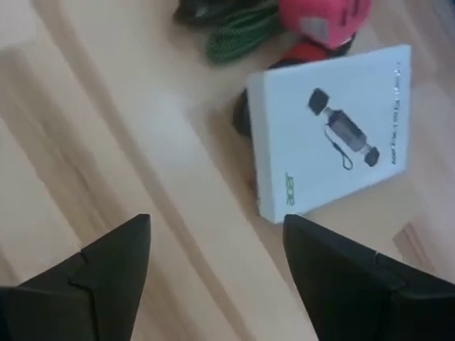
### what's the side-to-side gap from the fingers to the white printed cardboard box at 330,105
Right: 68 mm.

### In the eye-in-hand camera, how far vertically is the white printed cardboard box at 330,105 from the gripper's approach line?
Up: 30 mm.

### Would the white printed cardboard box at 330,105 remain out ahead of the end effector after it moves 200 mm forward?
Nope.

